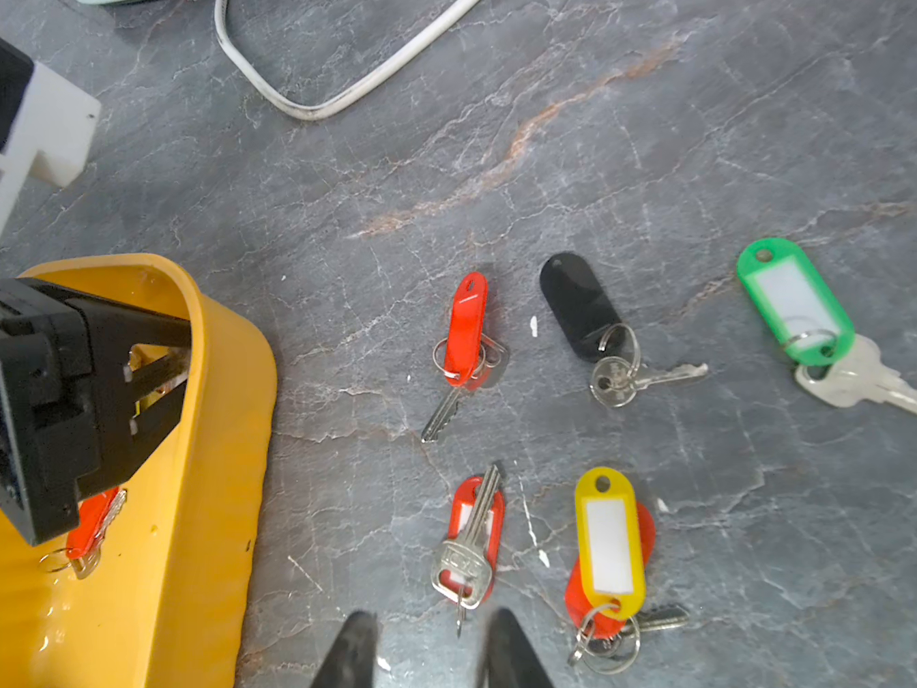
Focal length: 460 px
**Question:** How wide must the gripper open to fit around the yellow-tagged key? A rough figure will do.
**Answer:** 2 cm

